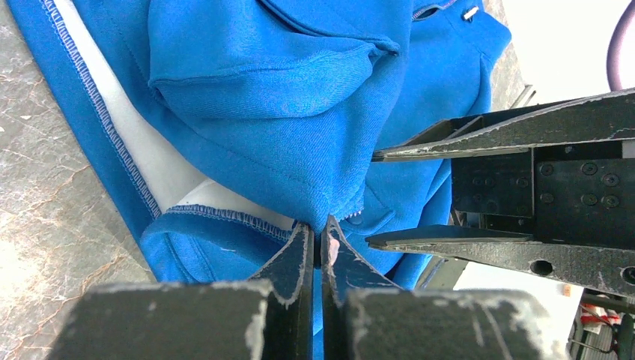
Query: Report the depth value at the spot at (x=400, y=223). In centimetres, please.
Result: 32.4 centimetres.
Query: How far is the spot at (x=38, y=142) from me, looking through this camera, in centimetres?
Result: 19.0 centimetres.
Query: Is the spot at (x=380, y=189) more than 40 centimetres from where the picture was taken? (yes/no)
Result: No.
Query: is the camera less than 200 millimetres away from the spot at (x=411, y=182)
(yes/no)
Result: No.
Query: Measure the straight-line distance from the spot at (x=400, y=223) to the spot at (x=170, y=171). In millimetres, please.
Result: 215 millimetres.
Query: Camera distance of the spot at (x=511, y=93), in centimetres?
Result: 60.1 centimetres.
